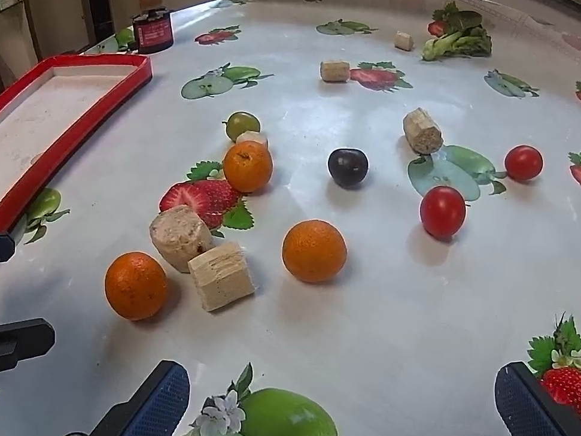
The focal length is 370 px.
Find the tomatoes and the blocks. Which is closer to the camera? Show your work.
Tomatoes: at (442, 212), depth ≈ 22.3 cm
Blocks: at (198, 259), depth ≈ 18.4 cm
Compare the depths: 18.4 < 22.3
Closer to the camera: blocks
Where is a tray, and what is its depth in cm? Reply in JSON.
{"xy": [32, 187], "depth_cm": 22.4}
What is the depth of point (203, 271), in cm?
18.0
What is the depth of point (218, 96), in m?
0.336
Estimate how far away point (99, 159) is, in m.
0.269
